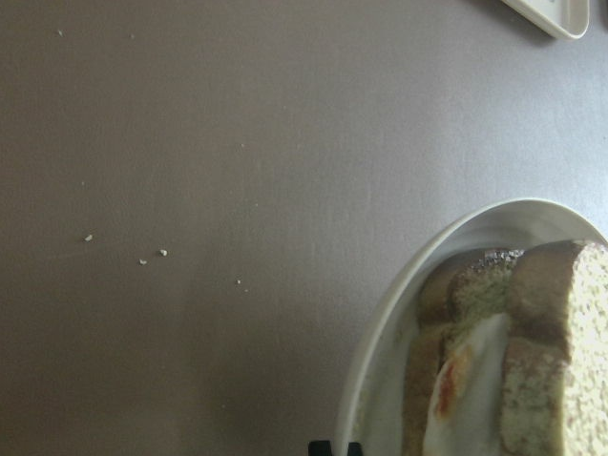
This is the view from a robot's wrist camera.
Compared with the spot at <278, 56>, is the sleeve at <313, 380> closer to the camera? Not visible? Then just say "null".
null

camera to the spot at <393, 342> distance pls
16.8 centimeters

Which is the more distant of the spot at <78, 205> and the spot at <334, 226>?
the spot at <334, 226>

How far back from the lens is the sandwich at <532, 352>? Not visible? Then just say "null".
13.7 centimeters

